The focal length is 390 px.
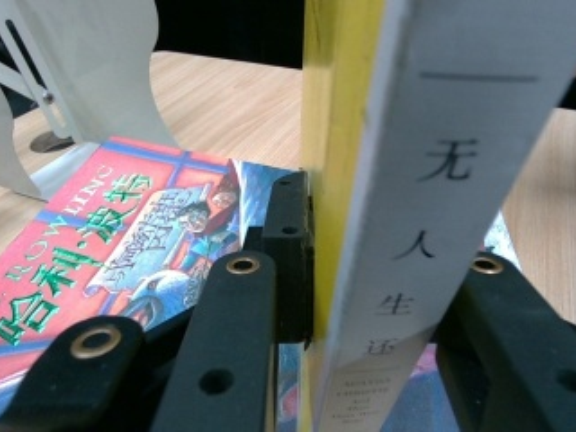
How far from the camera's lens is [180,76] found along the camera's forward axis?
0.517 m

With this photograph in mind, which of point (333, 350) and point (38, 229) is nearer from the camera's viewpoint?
point (333, 350)

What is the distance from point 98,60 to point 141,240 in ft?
0.633

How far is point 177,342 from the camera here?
72 millimetres

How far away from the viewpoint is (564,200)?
0.950 feet

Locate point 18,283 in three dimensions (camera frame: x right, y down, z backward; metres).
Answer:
(-0.130, 0.033, -0.197)

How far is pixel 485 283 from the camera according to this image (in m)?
0.069

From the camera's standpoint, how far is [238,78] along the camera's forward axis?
505mm

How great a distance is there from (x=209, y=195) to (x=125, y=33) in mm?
157

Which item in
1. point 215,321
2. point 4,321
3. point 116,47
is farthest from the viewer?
point 116,47

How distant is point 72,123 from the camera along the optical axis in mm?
385

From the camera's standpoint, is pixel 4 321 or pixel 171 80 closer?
pixel 4 321

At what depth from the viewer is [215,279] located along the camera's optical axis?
0.233 ft

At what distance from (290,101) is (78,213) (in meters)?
0.279

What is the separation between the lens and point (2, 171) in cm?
30.0

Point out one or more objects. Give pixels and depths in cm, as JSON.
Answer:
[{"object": "yellow book", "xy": [357, 180], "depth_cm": 4.8}]

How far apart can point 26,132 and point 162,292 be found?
34.5cm

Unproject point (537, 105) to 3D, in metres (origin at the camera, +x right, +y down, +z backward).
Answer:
(0.026, -0.012, -0.039)
